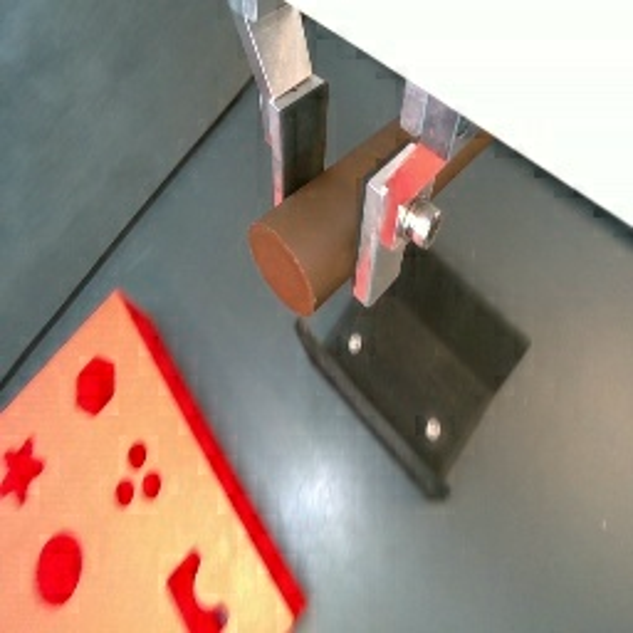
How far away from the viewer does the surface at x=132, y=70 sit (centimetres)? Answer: 35.5 cm
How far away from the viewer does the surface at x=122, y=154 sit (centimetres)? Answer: 36.5 cm
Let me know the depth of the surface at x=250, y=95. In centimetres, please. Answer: 40.5 cm
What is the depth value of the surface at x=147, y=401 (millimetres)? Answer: 282 mm
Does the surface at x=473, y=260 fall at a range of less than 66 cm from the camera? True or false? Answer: true
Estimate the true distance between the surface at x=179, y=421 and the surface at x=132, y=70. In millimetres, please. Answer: 251 mm
